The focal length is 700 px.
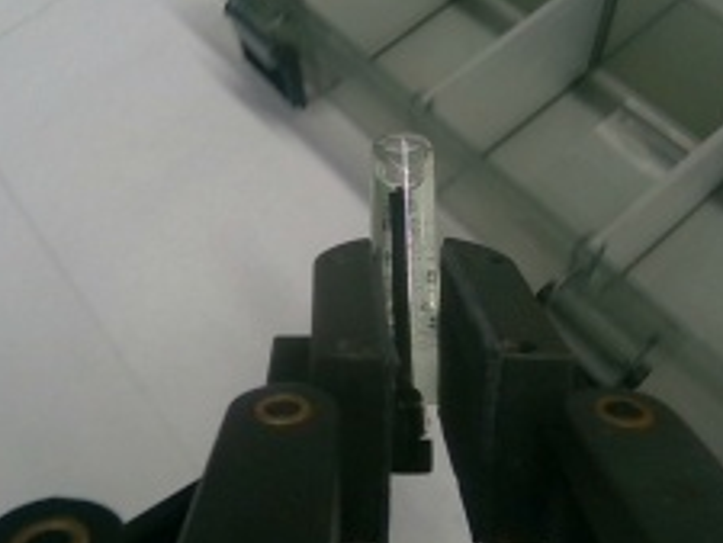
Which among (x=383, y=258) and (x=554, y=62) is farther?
(x=554, y=62)

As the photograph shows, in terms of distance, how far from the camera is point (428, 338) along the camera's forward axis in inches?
3.73

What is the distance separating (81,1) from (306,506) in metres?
0.232

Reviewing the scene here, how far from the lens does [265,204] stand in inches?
7.72

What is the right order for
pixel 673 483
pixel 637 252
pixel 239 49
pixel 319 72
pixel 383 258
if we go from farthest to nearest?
pixel 239 49
pixel 319 72
pixel 637 252
pixel 383 258
pixel 673 483

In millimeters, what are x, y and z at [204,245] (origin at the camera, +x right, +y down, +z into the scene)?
(-44, -7, 192)

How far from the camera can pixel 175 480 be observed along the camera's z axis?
166 mm

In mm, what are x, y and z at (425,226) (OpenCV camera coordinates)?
(9, -6, 97)

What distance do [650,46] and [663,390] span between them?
0.288 feet

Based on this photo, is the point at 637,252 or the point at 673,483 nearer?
the point at 673,483

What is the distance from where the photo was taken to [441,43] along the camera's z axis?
0.695 feet

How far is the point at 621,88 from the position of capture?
0.641 ft

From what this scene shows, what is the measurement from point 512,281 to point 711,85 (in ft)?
0.373

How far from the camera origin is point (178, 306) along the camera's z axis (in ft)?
0.608

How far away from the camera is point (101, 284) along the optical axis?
190 millimetres

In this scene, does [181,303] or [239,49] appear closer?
[181,303]

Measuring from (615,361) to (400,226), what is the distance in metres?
0.068

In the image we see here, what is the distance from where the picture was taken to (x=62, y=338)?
185 mm

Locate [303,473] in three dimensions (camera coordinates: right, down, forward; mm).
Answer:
(-5, 18, 62)

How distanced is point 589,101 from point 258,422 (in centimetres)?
16.0

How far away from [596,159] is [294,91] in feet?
0.278

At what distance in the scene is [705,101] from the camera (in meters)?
0.175

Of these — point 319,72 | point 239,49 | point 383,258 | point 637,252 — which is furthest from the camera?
point 239,49
